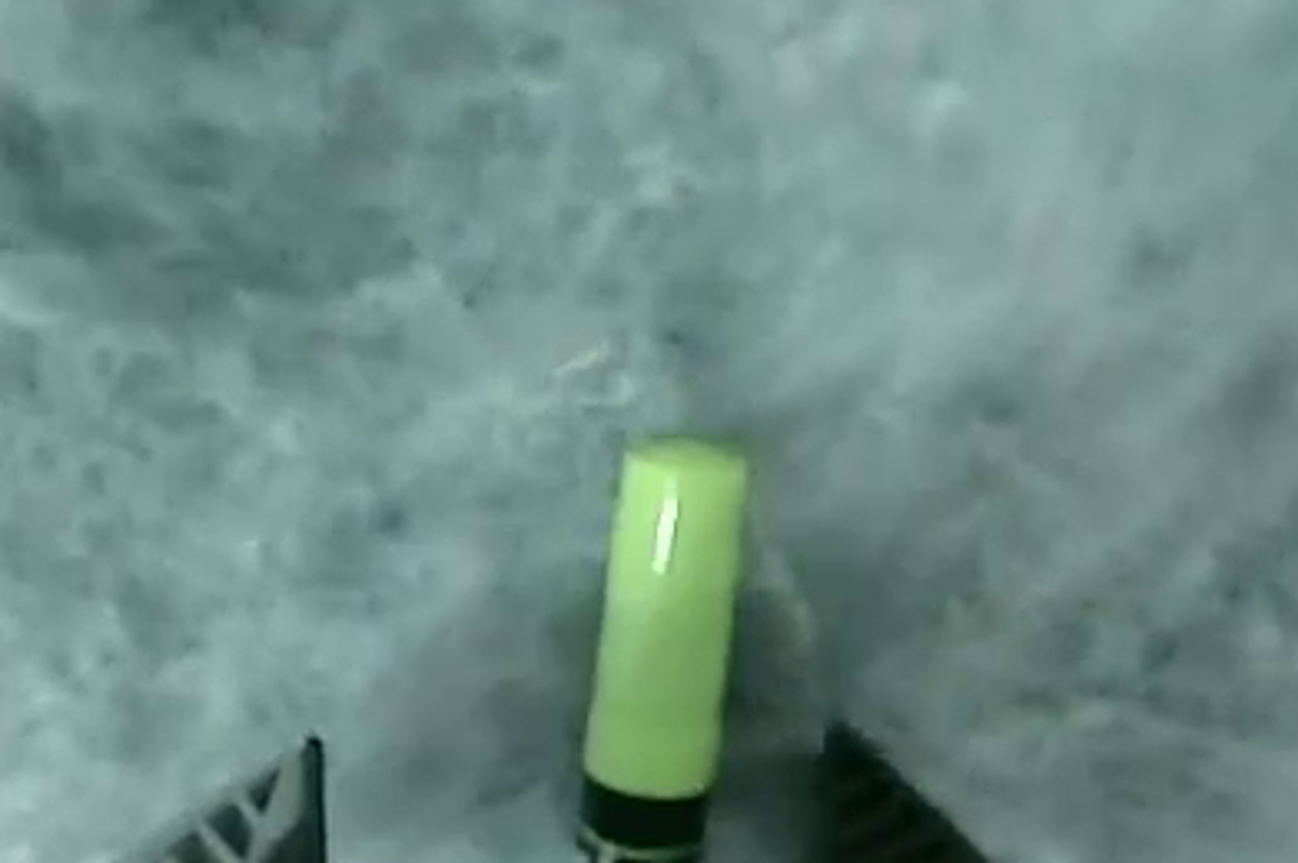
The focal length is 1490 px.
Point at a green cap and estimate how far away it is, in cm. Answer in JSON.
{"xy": [668, 628], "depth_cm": 11.7}
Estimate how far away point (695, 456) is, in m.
0.12
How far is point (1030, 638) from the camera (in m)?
0.12
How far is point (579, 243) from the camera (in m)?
0.12
